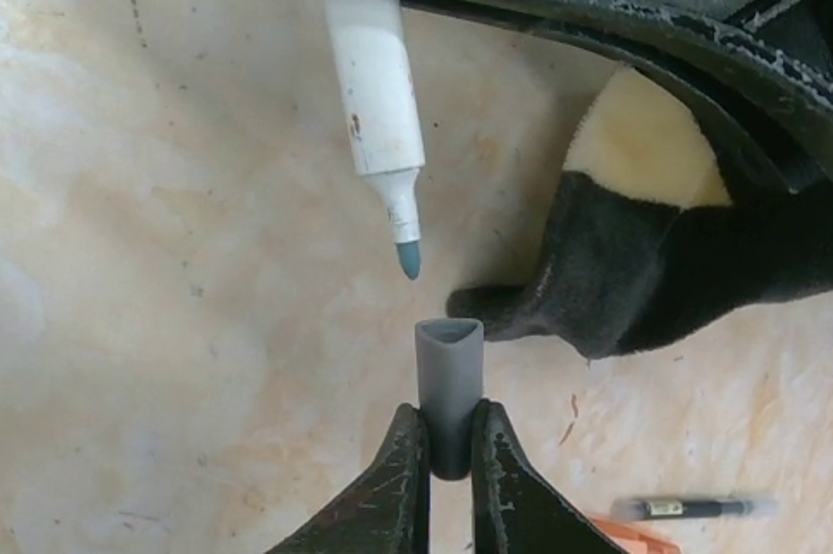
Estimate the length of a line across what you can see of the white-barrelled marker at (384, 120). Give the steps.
True size ≈ 1.2 cm
Opposite edges: (346, 128), (417, 115)
Size in pixels = √((417 - 346)² + (128 - 115)²) = 72 px
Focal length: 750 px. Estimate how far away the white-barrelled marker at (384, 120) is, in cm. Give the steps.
Depth = focal length · true size / size in pixels = 750 · 1.2 / 72 = 12.5 cm
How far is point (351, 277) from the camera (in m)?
0.232
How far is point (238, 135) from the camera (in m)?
0.200
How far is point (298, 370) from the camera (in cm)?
22.9
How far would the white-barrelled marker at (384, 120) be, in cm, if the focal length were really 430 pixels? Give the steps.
Depth = focal length · true size / size in pixels = 430 · 1.2 / 72 = 7.2 cm
